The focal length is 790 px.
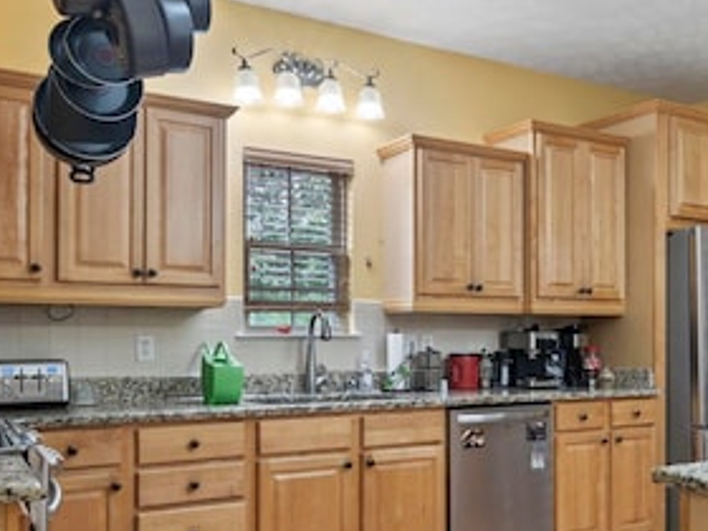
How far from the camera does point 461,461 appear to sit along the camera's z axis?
138 inches

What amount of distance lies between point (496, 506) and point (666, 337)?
140 cm

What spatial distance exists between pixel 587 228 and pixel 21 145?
2791 millimetres

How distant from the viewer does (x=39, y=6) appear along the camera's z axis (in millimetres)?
3540

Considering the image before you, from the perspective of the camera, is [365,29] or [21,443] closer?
[21,443]

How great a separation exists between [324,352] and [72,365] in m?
1.19

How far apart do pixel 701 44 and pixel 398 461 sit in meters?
2.81

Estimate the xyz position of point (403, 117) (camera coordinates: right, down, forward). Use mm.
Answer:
(278, -777, 4317)

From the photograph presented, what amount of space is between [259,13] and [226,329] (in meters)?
1.53

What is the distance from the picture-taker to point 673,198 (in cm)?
423

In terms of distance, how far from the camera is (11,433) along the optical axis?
2.24 m

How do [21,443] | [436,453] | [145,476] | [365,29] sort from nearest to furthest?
[21,443], [145,476], [436,453], [365,29]

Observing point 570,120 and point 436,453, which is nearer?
point 436,453

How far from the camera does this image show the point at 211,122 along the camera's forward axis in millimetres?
3451

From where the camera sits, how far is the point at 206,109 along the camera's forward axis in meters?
3.43

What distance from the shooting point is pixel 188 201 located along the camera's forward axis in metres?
3.37

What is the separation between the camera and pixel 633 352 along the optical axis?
4300 millimetres

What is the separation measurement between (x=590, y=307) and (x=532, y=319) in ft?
1.24

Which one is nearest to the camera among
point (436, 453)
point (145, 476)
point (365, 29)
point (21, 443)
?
point (21, 443)

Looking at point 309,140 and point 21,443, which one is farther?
point 309,140

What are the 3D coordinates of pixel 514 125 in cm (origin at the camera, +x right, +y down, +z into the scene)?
(92, -78, 450)

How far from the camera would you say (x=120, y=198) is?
3249 millimetres

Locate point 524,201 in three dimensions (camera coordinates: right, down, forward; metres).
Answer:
(0.92, -0.33, 4.20)
